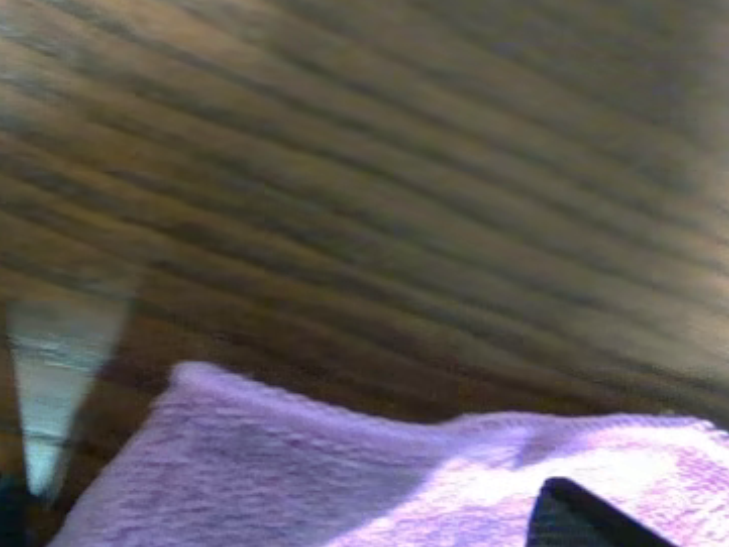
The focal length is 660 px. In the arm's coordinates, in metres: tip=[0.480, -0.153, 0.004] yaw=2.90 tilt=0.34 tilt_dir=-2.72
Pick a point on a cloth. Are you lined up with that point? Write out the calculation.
Cloth: at (289, 517)
Spot straight below the gripper: (250, 481)
Gap right in the picture: about 0.007 m
Gap up in the picture: about -0.007 m
Picture right, in the arm's axes = (cos(yaw), sin(yaw)) = (cos(2.90), sin(2.90)) = (-0.971, 0.239)
Picture up, in the arm's axes = (-sin(yaw), cos(yaw)) = (-0.239, -0.971)
Move = gap right * picture right + gap up * picture up = 0.007 * (-0.971, 0.239) + (-0.007) * (-0.239, -0.971) = (-0.005, 0.008) m
Goal = tip + move = (0.480, -0.153) + (-0.005, 0.008) = (0.475, -0.145) m
Length of the move = sqrt((-0.005)^2 + 0.008^2) = 0.009 m
Lined up (within 0.02 m)? 0.009 < 0.02, so yes
